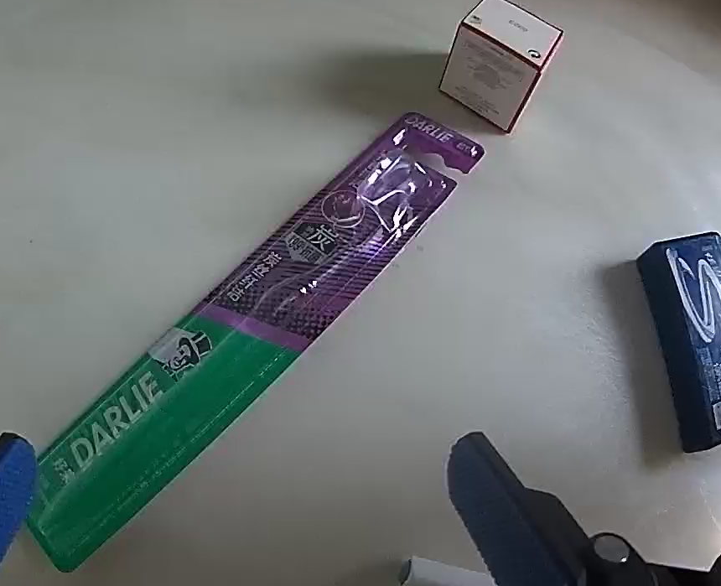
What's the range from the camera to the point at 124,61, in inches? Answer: 8.2 inches.
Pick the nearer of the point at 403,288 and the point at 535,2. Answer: The point at 403,288.
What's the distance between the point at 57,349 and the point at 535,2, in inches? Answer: 12.6 inches.
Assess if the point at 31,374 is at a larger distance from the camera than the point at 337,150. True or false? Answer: False.
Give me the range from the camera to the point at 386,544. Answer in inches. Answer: 6.1 inches.
